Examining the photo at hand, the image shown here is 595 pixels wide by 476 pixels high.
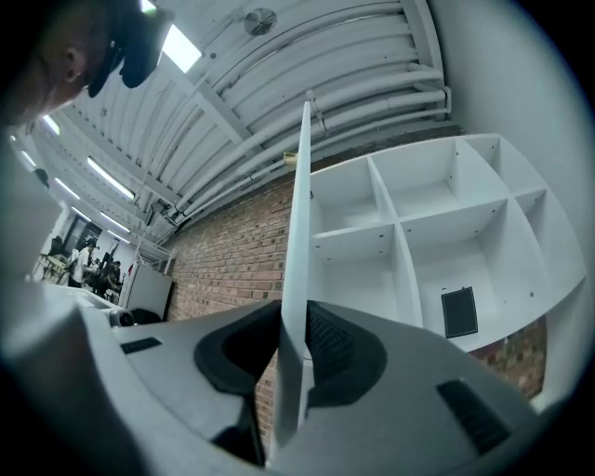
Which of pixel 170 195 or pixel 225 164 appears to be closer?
pixel 225 164

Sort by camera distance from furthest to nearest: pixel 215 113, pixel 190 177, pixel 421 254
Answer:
pixel 190 177 > pixel 215 113 > pixel 421 254

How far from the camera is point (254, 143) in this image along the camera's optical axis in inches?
39.61

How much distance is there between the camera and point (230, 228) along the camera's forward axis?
1.340 metres

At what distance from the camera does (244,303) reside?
803 millimetres

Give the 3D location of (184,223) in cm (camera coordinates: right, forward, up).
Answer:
(-238.1, 250.4, 21.8)

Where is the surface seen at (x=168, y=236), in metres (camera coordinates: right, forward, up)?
(-3.182, 2.768, -0.067)

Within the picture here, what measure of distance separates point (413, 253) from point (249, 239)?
1041 millimetres

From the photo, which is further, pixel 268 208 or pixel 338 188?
pixel 268 208

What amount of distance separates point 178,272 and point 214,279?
1126mm

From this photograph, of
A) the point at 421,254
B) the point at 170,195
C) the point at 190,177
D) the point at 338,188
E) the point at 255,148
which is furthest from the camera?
the point at 170,195

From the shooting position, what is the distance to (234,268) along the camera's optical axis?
100.8 centimetres

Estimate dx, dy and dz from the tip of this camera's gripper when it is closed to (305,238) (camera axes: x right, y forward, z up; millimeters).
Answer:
(14, 7, 49)

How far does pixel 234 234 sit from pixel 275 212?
1.533 feet

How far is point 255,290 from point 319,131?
46.55 inches

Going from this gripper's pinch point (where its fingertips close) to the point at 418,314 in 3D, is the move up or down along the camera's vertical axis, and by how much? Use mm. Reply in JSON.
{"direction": "down", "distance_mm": 100}

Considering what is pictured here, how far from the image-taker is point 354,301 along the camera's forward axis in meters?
0.469

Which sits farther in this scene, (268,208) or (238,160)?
(238,160)

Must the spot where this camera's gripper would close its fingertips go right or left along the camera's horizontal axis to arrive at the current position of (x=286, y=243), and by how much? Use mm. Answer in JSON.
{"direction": "left", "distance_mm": 58}

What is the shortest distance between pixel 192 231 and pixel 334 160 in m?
2.270

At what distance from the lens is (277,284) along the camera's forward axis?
2.493 ft

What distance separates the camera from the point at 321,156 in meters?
1.140

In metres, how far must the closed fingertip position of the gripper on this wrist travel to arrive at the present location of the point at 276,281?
0.709

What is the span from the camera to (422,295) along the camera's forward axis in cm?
36.6

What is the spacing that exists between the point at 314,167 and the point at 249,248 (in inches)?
33.57

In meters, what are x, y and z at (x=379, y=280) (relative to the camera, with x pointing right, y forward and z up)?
(0.303, 0.458, -0.170)

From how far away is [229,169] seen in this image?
1.607 m
